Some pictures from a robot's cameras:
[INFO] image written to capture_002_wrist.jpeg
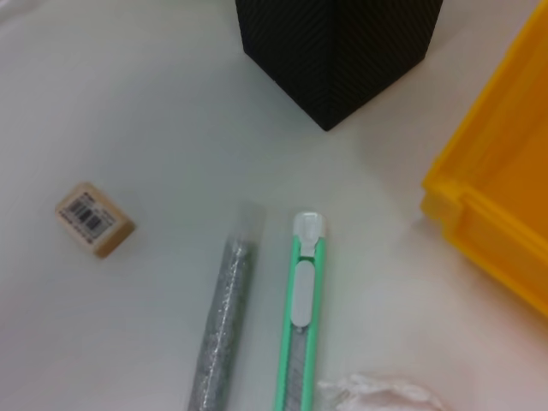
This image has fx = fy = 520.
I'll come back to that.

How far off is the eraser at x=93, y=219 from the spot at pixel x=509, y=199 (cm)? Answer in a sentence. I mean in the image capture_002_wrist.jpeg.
The spot at pixel x=509, y=199 and the eraser at x=93, y=219 are 19.7 centimetres apart.
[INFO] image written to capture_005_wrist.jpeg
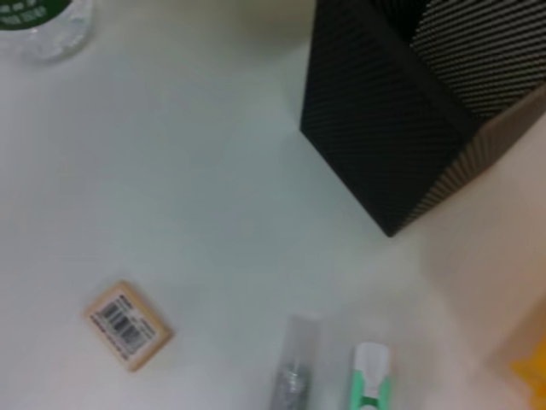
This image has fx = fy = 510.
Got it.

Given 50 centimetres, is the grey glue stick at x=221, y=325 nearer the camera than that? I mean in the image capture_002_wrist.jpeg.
yes
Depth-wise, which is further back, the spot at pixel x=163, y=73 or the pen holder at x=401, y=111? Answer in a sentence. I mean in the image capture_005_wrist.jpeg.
Seen from the camera, of the spot at pixel x=163, y=73 and the pen holder at x=401, y=111 the further one is the spot at pixel x=163, y=73.
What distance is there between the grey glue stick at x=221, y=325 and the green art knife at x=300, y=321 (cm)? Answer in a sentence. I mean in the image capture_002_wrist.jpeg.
distance from the grey glue stick at x=221, y=325 to the green art knife at x=300, y=321 is roughly 3.6 centimetres
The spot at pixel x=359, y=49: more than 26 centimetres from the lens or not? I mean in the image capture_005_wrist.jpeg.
no
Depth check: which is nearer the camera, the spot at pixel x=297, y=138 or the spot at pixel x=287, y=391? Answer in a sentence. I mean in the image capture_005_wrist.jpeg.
Checking the spot at pixel x=297, y=138 against the spot at pixel x=287, y=391, the one with less depth is the spot at pixel x=287, y=391.
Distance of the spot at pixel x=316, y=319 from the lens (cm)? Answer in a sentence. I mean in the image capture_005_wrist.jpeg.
Seen from the camera, the spot at pixel x=316, y=319 lies at a depth of 23.0 centimetres.
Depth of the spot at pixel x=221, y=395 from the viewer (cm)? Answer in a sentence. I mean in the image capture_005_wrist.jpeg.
Looking through the camera, the spot at pixel x=221, y=395 is about 21.8 centimetres away.
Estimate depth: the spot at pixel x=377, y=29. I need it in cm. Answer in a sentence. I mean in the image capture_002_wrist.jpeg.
The spot at pixel x=377, y=29 is at a depth of 22.6 centimetres.
